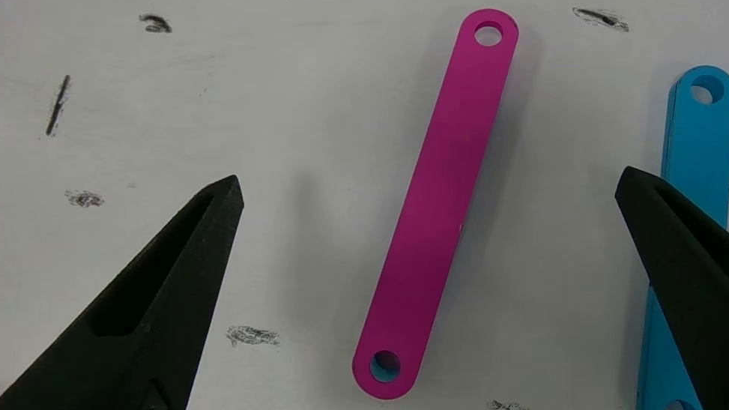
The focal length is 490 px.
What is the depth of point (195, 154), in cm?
18.1
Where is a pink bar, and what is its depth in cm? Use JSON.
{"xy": [419, 258], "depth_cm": 15.0}
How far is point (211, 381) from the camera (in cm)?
16.1
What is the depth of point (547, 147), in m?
0.166
